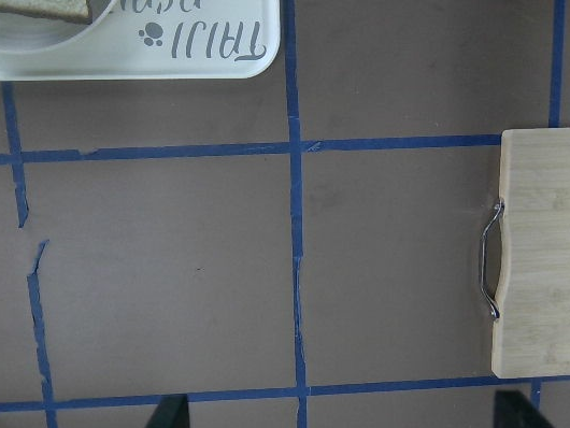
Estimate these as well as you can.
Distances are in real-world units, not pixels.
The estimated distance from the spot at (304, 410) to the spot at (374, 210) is 8.3 inches.
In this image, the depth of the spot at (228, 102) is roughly 17.4 inches.
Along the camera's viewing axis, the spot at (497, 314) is 18.5 inches out.
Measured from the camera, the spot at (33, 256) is 18.0 inches away.
